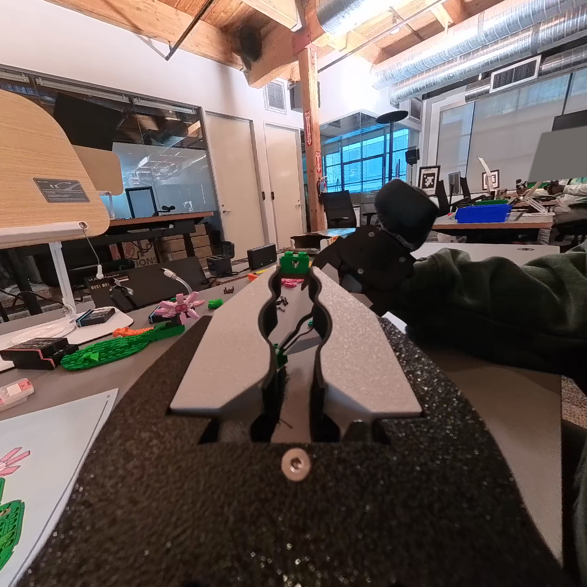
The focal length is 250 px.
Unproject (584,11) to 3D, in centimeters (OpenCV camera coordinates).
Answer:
(360.0, -348.7, 304.5)

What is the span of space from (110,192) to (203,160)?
9.819 ft

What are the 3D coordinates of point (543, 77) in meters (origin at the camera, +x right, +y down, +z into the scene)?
(4.380, -3.785, 4.316)

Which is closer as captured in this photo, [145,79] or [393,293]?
[393,293]

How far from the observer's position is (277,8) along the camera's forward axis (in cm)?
290.2

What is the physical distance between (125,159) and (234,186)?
5.343 ft

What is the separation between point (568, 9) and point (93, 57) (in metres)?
5.636

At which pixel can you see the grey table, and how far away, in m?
(495, 409), 0.192 m

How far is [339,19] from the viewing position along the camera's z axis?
2.459 meters

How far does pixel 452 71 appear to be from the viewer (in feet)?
13.191

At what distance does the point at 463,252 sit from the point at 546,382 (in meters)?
0.152

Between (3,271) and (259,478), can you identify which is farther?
(3,271)

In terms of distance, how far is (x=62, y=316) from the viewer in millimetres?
494

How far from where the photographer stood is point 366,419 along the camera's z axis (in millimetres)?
63

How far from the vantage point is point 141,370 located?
0.286 meters

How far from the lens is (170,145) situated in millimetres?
3614

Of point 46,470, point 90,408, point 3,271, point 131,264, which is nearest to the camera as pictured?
point 46,470

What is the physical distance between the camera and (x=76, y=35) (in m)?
2.714
